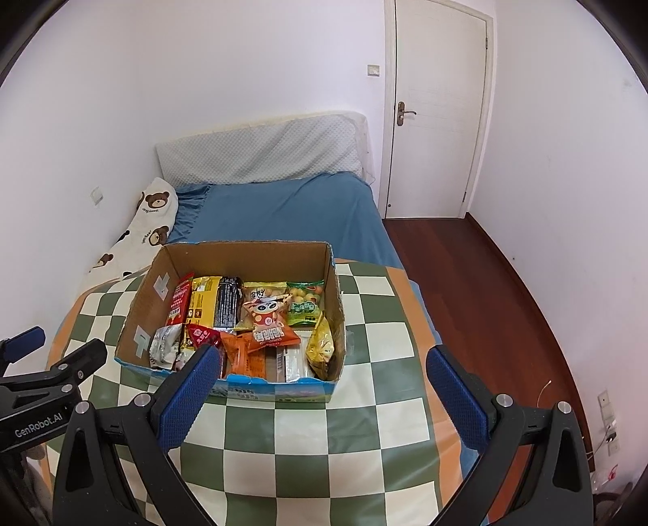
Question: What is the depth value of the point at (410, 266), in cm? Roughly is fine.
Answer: I'd estimate 167 cm.

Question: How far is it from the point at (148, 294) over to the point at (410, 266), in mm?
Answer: About 1589 mm.

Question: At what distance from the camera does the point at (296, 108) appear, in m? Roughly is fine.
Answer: Maybe 1.41 m.

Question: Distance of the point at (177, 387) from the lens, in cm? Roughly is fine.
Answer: Depth: 7 cm.

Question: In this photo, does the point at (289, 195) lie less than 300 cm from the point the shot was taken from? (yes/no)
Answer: Yes

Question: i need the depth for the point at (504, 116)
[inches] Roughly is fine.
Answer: 47 in.

